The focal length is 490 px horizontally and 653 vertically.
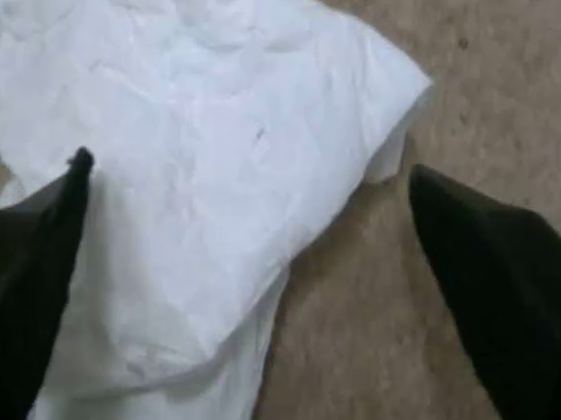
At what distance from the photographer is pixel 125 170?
13.3 cm

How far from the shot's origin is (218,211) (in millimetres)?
127

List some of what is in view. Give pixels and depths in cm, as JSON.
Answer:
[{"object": "tissue", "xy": [186, 92], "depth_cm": 14.0}]

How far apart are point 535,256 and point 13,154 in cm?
13.3

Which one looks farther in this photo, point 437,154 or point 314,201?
point 437,154

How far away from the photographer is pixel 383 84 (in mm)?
141

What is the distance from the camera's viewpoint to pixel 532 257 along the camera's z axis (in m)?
0.10

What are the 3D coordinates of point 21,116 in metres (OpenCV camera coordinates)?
(-0.077, -0.021, 0.136)

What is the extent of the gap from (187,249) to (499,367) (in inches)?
2.86

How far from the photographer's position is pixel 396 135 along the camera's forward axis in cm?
14.6

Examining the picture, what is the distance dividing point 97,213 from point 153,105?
0.03 meters

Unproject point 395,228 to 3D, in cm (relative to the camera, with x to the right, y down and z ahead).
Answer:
(3.4, 0.4, 15.5)

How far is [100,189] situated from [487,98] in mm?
132

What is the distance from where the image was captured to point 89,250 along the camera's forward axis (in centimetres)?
12.8

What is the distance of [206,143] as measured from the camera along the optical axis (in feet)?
0.44

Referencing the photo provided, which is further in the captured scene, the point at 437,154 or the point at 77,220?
the point at 437,154

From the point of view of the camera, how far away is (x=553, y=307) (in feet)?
0.31
